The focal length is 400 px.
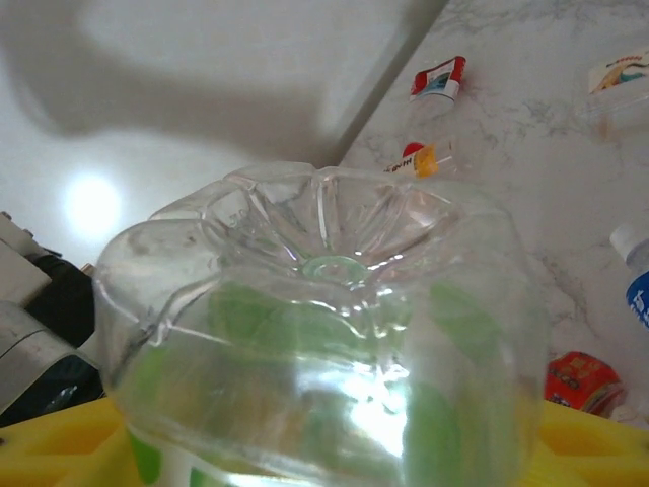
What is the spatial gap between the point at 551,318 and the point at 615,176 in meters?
0.135

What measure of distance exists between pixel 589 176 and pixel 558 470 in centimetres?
37.8

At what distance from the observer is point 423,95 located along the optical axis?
542mm

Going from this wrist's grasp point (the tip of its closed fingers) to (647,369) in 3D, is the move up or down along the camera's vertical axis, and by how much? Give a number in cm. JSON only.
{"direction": "down", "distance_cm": 4.9}

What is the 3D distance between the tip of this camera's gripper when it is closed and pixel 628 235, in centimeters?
27.9

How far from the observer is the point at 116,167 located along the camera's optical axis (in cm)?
65.2

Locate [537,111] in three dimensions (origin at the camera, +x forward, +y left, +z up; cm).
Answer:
(42.9, -23.2, 14.7)

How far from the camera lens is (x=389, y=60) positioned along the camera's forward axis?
2.430ft

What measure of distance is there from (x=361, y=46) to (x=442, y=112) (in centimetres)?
25.6

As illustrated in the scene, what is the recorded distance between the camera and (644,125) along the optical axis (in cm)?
33.9

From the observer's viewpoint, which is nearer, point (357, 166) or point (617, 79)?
point (617, 79)

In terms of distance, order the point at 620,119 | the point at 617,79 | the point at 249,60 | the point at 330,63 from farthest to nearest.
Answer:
1. the point at 330,63
2. the point at 249,60
3. the point at 620,119
4. the point at 617,79

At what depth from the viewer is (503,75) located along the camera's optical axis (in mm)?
490

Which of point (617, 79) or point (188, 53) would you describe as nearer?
point (617, 79)

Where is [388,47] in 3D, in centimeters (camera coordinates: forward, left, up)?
(72.9, -11.9, 36.7)

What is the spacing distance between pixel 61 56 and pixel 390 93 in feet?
1.636

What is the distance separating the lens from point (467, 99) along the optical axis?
523 mm

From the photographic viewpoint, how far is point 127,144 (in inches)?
25.33

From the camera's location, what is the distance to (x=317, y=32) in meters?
0.675

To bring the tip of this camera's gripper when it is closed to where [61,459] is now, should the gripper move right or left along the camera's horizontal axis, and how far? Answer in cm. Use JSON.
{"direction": "left", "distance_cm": 4.0}

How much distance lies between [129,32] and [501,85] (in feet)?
1.712

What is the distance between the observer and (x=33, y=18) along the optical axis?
526mm

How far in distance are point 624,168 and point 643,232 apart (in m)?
0.100

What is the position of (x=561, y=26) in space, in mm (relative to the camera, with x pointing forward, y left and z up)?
(449, -269, 250)

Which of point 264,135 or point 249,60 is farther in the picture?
point 264,135

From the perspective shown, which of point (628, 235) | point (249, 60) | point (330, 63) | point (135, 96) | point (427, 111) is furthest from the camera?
point (330, 63)

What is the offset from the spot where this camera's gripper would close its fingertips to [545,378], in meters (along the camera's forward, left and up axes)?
(0.182, -0.153, -0.056)
